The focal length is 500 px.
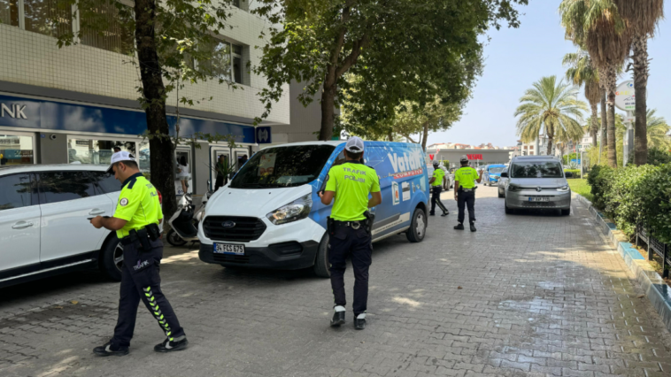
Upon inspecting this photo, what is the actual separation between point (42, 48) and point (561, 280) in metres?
11.3

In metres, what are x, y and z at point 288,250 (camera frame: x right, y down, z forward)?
(-0.62, 0.81, 6.45)

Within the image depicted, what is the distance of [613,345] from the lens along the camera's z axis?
14.1 ft

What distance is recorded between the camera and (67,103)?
12547 millimetres

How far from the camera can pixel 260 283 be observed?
6.78 m

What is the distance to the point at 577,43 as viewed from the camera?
21859 millimetres

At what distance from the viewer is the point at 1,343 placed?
4598 millimetres

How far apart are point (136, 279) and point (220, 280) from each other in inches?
117

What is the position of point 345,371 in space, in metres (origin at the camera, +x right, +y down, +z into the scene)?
(0.08, 1.41, 3.82)

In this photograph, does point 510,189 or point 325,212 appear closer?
point 325,212

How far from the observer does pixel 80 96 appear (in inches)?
481

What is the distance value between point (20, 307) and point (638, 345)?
6528 millimetres

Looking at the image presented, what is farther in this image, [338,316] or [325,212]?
[325,212]

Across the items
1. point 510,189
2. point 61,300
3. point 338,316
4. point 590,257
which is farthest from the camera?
point 510,189

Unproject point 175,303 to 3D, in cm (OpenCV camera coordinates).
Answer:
(-189, 136, 587)

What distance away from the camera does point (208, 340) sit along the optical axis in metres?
4.58

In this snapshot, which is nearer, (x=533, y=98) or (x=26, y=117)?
(x=26, y=117)

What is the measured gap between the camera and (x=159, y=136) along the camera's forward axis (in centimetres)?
999

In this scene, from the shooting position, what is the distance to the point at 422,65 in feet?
44.0

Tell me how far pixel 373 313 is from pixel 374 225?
8.97ft

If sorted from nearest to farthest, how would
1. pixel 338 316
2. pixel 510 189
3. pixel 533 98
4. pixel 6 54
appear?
pixel 338 316 → pixel 6 54 → pixel 510 189 → pixel 533 98

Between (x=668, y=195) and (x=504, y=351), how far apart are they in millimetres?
2991

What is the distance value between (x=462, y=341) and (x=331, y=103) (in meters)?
10.1
